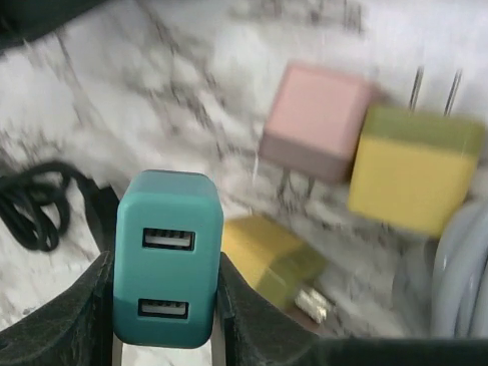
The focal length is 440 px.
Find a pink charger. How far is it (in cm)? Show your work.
Pixel: (312, 131)
Edge pixels: (299, 171), (334, 70)
Apparent size = sqrt((334 - 299)^2 + (171 - 70)^2) = 107 px
Physical size: about 4.4 cm
Depth = focal length * physical size / apparent size = 440 * 4.4 / 107 = 18.1 cm
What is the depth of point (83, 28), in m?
0.30
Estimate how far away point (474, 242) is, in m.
0.14
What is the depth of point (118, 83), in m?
0.28
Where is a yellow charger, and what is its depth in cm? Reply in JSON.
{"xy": [418, 146], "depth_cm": 16.1}
